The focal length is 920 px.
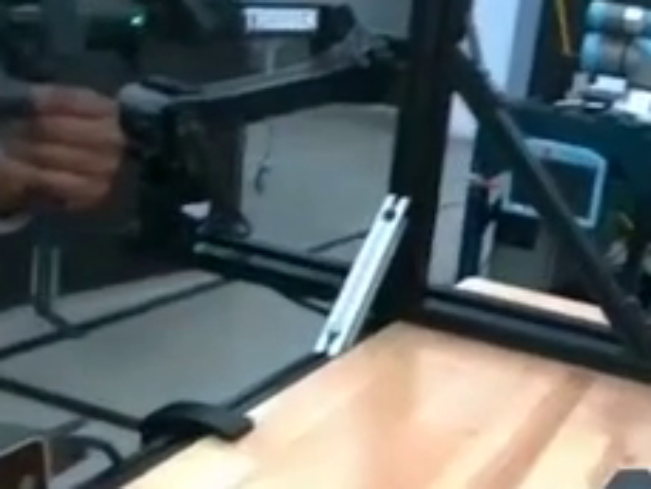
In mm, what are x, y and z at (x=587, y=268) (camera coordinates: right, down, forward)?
(211, 18, 731)

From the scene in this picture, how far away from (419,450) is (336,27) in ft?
1.516

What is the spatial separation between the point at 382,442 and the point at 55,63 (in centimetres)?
34.8

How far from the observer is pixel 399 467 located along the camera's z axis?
21.29 inches

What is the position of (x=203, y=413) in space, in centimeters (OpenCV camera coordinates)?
(-7.0, 10.3, 58.1)

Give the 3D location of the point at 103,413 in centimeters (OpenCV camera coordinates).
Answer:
(-56.3, 45.3, 260.6)

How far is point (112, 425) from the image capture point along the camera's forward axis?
99.80 inches

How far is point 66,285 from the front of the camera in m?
3.453

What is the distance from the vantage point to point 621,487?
0.305 ft

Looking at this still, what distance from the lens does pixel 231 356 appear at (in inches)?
120.47

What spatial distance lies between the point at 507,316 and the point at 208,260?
0.927 feet

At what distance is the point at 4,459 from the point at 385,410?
25.8 cm

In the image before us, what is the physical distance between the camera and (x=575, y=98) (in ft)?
9.247

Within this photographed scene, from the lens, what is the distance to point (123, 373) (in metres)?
2.864

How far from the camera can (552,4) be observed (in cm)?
404.9

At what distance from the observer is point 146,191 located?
91.0 cm

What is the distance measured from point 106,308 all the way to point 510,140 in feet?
9.181
